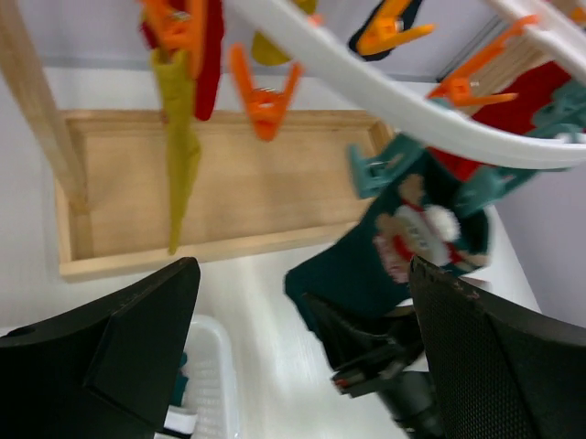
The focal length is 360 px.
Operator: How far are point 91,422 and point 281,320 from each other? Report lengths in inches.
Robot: Straight line: 19 in.
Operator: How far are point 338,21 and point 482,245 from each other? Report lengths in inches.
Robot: Straight line: 24 in.
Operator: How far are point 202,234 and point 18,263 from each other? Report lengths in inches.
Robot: Straight line: 9 in.
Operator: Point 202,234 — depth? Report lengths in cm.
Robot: Somewhere near 55 cm.
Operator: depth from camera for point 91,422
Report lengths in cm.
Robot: Around 8 cm.
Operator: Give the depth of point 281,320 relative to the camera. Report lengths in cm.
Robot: 54 cm from the camera.
